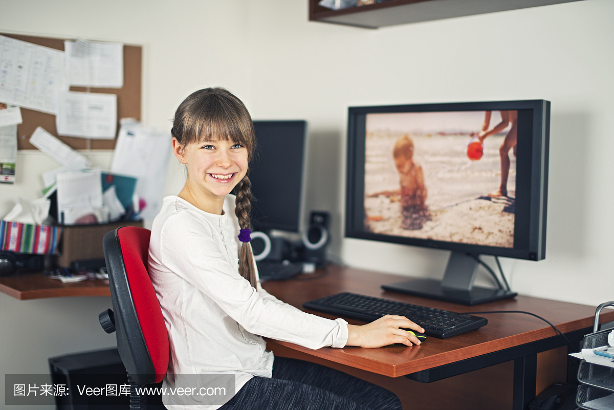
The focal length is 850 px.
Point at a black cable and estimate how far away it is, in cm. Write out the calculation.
Pixel: (527, 313)
Edges: (463, 311), (577, 351)
Apparent span = √((577 − 463)² + (351 − 311)²) = 121 px
Physical span ≈ 28.6 cm
Depth = focal length × physical span / apparent span = 850 × 28.6 / 121 = 200.9 cm
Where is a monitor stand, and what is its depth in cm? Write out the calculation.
Pixel: (453, 284)
Edges: (381, 284), (517, 293)
Apparent span = √((517 − 381)² + (293 − 284)²) = 136 px
Physical span ≈ 35.6 cm
Depth = focal length × physical span / apparent span = 850 × 35.6 / 136 = 222.5 cm
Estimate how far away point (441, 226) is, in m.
2.217
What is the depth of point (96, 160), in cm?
266.7
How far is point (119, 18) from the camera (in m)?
2.682
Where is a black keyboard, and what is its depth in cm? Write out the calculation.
Pixel: (400, 308)
Edges: (304, 303), (483, 325)
Apparent span = √((483 − 304)² + (325 − 303)²) = 180 px
Physical span ≈ 41.5 cm
Depth = focal length × physical span / apparent span = 850 × 41.5 / 180 = 196.0 cm
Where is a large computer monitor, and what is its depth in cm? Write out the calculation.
Pixel: (450, 185)
Edges: (349, 166), (546, 203)
Apparent span = √((546 − 349)² + (203 − 166)²) = 200 px
Physical span ≈ 51.8 cm
Depth = focal length × physical span / apparent span = 850 × 51.8 / 200 = 220.2 cm
